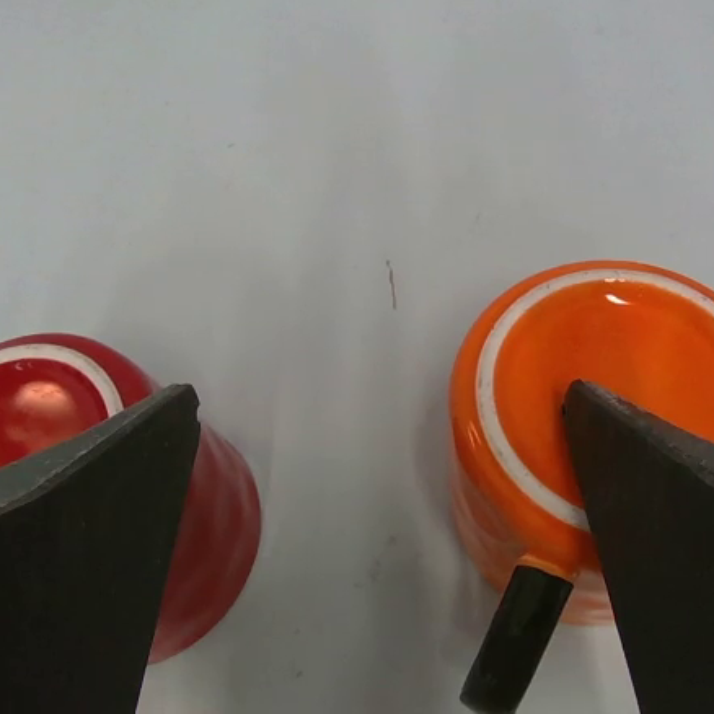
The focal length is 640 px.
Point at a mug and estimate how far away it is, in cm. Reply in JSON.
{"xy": [23, 395], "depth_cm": 18.0}
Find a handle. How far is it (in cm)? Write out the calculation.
Pixel: (533, 599)
Opposite edges: (487, 630), (542, 654)
Apparent size = √((542 − 487)² + (654 − 630)²) = 60 px
Physical size ≈ 1.3 cm
Distance from the camera = focal length × physical size ÷ apparent size = 640 × 1.3 ÷ 60 = 13.9 cm
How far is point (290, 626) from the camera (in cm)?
20.9
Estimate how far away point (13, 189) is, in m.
0.331
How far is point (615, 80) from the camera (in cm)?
31.6
